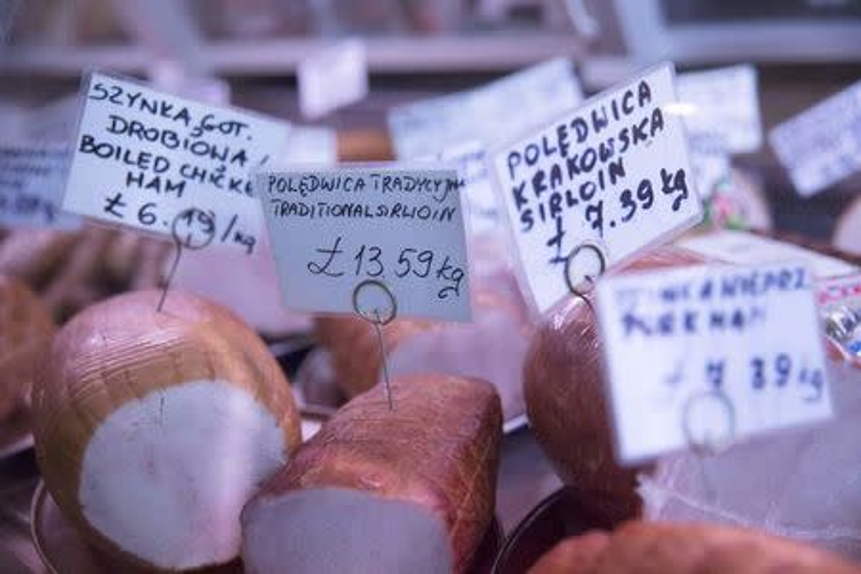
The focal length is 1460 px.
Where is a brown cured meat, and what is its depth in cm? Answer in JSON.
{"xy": [582, 398], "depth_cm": 65.8}
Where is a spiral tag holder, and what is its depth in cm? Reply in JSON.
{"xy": [377, 322], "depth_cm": 67.6}
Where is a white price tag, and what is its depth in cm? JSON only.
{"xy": [597, 182], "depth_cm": 65.1}
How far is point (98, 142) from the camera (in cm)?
71.7
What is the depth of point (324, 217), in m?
0.671
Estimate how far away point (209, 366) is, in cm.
68.3
